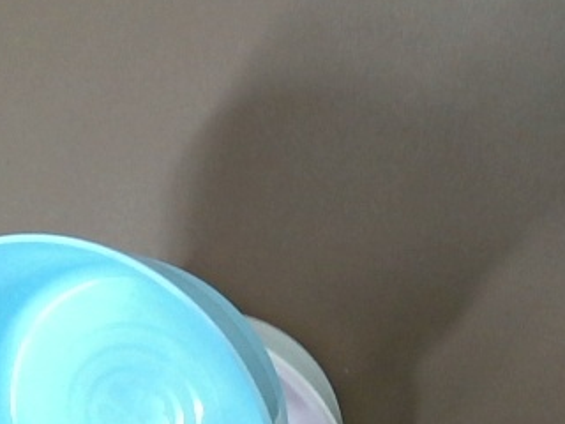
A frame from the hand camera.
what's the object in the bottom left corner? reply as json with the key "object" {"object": "light blue bowl"}
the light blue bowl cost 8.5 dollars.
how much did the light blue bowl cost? the light blue bowl cost 8.5 dollars.
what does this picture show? a light blue bowl sits at the bottom left of a plain brownish surface, with pale rounded edges peeking out beside it and a big shadow across the surface.
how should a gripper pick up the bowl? pinch it gently by the rim
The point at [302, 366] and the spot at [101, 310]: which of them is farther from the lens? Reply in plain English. From the camera's viewpoint, the farther of the point at [302, 366] and the spot at [101, 310] is the point at [302, 366].
